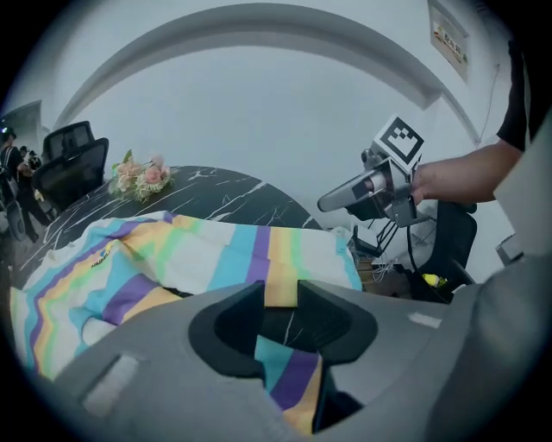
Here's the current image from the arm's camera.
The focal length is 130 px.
Looking at point (x=240, y=105) and point (x=188, y=224), the camera sits closer to point (x=188, y=224).
Seen from the camera, point (x=374, y=276) lies at a depth of 949 millimetres.
From the camera, point (x=384, y=279) is more distant than point (x=255, y=116) by 384 millimetres.
The distance between the lens and point (x=254, y=206) is 286 millimetres.
